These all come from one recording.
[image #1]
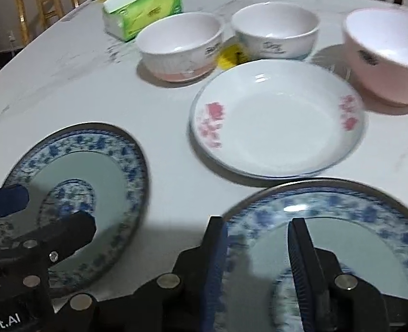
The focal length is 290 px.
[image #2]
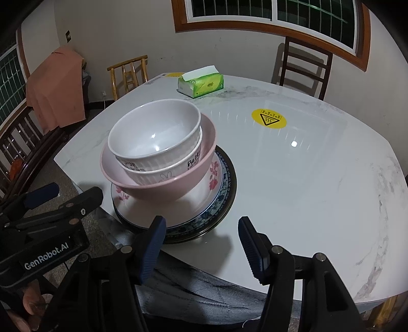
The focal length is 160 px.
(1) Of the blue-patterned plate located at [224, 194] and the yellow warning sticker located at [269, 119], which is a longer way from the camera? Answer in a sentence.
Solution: The yellow warning sticker lies farther out.
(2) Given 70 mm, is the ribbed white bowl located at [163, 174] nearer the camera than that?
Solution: no
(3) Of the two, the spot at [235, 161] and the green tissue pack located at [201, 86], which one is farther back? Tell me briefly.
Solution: The green tissue pack located at [201, 86].
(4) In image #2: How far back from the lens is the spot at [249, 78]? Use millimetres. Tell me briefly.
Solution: Approximately 1008 mm.
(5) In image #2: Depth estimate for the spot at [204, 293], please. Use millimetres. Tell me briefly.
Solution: About 174 mm.
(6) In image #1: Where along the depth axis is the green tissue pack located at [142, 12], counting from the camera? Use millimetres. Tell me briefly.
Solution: 463 mm from the camera.
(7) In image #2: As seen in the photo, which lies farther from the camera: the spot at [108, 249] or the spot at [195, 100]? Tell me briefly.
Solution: Probably the spot at [108, 249].
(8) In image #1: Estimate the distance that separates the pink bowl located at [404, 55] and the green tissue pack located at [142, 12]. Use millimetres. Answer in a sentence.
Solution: They're about 431 mm apart.
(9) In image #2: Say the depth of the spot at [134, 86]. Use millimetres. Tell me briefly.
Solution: Approximately 1222 mm.
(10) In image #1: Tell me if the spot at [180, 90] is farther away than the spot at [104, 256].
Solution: yes
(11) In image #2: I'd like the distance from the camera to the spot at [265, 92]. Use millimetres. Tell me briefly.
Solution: Looks like 474 mm.
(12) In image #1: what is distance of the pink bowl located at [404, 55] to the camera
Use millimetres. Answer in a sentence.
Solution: It's 302 mm away.
